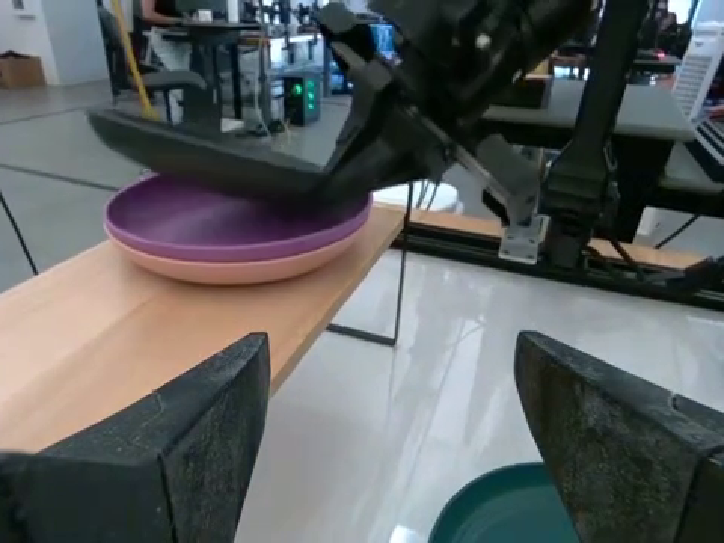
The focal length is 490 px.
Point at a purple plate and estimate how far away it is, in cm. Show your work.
Pixel: (240, 225)
Edge pixels: (105, 211), (347, 235)
Apparent span = √((347 − 105)² + (235 − 211)²) = 243 px
True span ≈ 16.8 cm
Distance = focal length × true span ÷ apparent span = 490 × 16.8 ÷ 243 = 33.9 cm
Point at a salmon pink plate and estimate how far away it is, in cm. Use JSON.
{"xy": [231, 269], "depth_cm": 29.2}
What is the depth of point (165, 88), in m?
2.857
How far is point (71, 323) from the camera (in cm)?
27.8
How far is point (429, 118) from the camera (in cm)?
28.1
